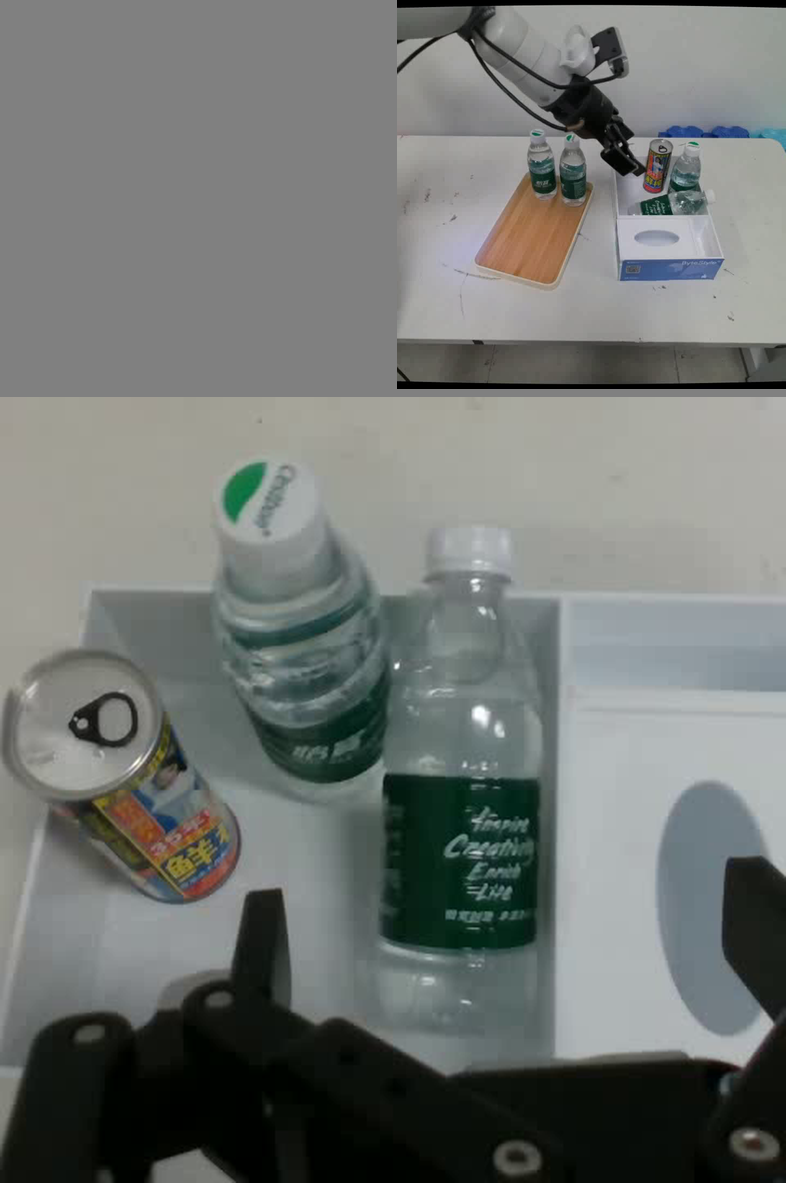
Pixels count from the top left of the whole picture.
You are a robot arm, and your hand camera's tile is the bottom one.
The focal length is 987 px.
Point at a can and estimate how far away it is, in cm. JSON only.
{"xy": [123, 799], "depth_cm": 32.4}
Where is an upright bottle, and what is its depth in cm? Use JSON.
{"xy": [305, 643], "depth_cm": 30.7}
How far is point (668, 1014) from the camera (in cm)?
39.0
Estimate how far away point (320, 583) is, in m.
0.293
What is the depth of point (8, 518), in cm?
52.9
